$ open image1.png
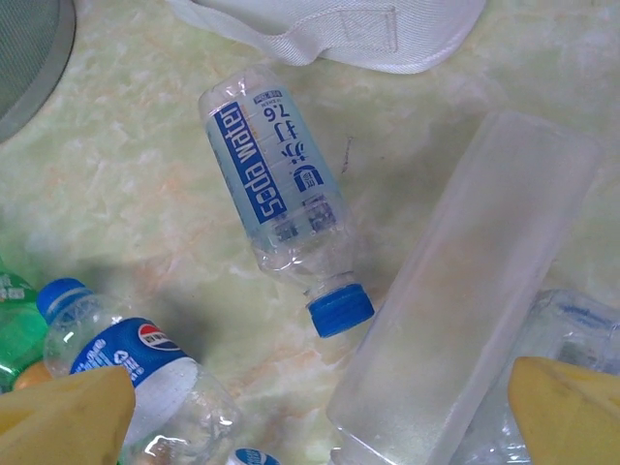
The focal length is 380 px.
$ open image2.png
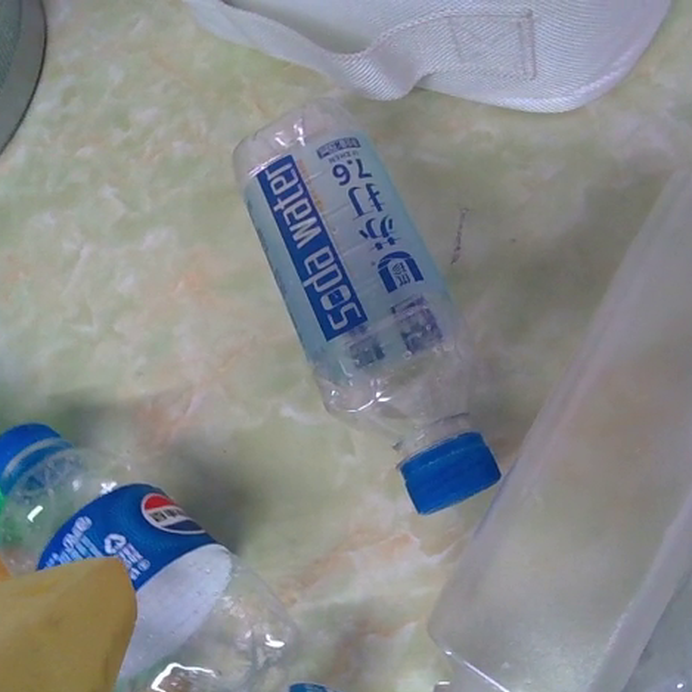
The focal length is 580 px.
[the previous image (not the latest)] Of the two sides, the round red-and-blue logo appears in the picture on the left.
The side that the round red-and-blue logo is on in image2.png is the left.
